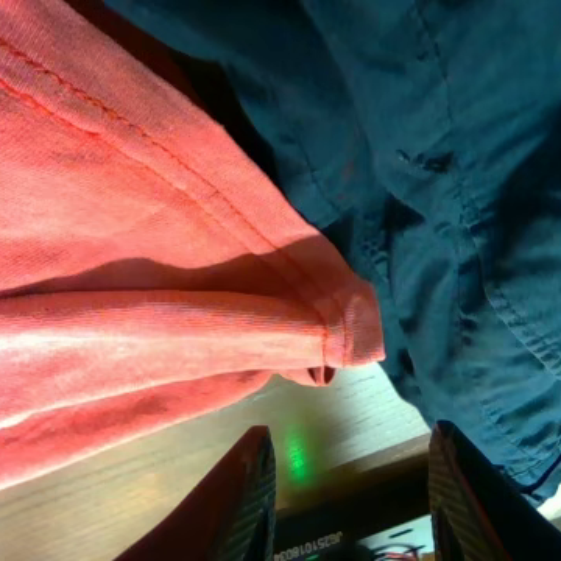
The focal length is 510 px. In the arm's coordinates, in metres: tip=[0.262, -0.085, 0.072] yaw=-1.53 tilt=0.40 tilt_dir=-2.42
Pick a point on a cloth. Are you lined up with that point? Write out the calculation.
Cloth: at (98, 279)
Going straight down, the gripper lands at: (287, 241)
Error right in the image ≈ -0.054 m
Error up in the image ≈ -0.008 m
Image right, in the arm's axes = (cos(yaw), sin(yaw)) = (cos(-1.53), sin(-1.53)) = (0.041, -0.999)
Image up, in the arm's axes = (-sin(yaw), cos(yaw)) = (0.999, 0.041)
Move = error right × image right + error up × image up = -0.054 × (0.041, -0.999) + (-0.008) × (0.999, 0.041) = (-0.010, 0.054) m
Target = tip + move = (0.262, -0.085) + (-0.010, 0.054) = (0.252, -0.031) m
Distance to move = √((-0.010)² + 0.054²) = 0.055 m
Lined up (within 0.02 m)? 0.055 ≥ 0.02, so no
